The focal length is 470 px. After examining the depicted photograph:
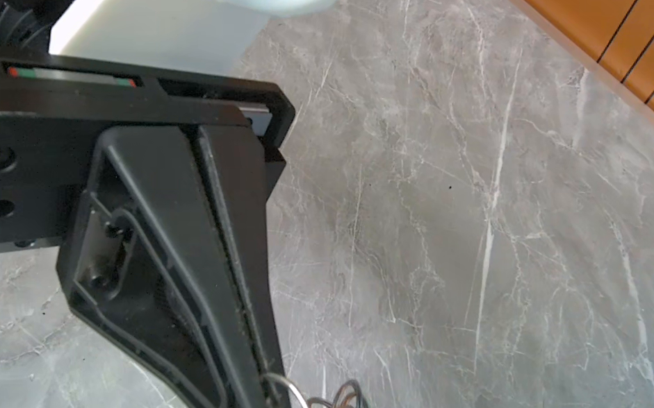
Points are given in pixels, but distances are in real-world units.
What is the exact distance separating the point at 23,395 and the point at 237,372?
12.44 inches

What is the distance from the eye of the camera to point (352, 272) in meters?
0.40

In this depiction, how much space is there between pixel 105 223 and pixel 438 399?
0.963 ft

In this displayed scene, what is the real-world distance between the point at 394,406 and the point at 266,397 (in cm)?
25.9

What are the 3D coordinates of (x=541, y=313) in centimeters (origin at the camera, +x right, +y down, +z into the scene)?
(17.4, 8.5, 38.4)

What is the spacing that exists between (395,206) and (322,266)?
0.09m

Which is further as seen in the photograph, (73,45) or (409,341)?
(409,341)

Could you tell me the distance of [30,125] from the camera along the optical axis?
10.3cm

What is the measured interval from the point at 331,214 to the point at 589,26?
1.329ft

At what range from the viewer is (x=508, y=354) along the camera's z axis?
365 mm

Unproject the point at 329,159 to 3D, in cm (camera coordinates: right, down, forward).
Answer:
(0.1, -4.1, 46.0)

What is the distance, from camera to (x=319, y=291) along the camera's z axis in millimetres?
386

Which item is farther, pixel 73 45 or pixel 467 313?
pixel 467 313

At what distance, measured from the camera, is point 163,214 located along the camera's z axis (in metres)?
0.11

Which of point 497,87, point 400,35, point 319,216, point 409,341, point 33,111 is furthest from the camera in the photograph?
point 400,35

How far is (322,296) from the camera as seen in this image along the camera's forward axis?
38.3 cm

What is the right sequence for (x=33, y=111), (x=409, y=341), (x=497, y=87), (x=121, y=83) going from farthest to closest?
1. (x=497, y=87)
2. (x=409, y=341)
3. (x=121, y=83)
4. (x=33, y=111)

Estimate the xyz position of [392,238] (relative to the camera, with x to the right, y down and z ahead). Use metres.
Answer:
(0.057, 0.029, 0.416)

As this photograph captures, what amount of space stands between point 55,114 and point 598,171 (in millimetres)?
486

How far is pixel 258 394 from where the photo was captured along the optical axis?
0.11 metres

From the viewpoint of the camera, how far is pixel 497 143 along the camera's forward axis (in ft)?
1.57

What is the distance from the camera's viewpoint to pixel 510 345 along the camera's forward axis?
36.8 centimetres

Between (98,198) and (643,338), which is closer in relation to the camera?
(98,198)
